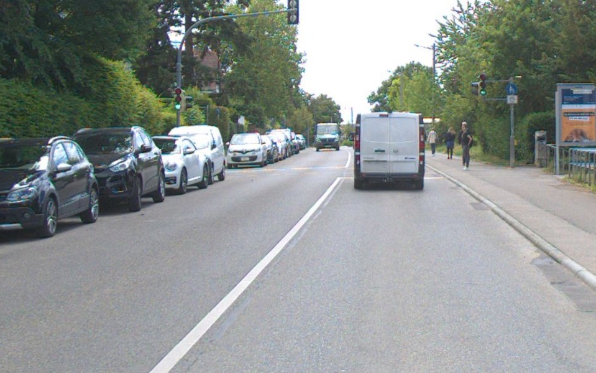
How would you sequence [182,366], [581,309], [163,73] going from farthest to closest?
[163,73]
[581,309]
[182,366]

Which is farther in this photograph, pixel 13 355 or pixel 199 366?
pixel 13 355

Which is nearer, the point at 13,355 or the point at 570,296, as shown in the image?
the point at 13,355

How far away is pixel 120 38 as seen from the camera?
3019 centimetres

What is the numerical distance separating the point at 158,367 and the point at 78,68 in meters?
23.3

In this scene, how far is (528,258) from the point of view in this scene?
11852 millimetres

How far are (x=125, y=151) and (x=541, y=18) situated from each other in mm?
25955

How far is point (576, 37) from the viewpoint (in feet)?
111

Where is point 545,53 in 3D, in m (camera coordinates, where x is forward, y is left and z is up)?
(41.83, -10.55, 5.40)

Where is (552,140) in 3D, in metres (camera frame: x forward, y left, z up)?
(40.97, -10.57, 1.80)

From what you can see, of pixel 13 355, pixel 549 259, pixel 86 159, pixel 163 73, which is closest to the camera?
pixel 13 355

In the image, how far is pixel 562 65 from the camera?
1376 inches

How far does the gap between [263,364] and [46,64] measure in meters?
22.6

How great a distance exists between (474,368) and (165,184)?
18.0m

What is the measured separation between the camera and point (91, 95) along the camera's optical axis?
32.0 metres

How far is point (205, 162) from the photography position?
1136 inches

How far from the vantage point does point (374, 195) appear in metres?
23.1

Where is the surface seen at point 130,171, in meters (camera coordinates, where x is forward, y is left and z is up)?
(20.40, 3.28, 0.29)

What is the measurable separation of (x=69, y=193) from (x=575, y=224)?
8331mm

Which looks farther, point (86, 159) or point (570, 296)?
point (86, 159)

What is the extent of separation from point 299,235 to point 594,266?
5.10 m

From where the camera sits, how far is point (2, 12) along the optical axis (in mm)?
25887

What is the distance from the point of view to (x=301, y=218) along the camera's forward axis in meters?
17.4
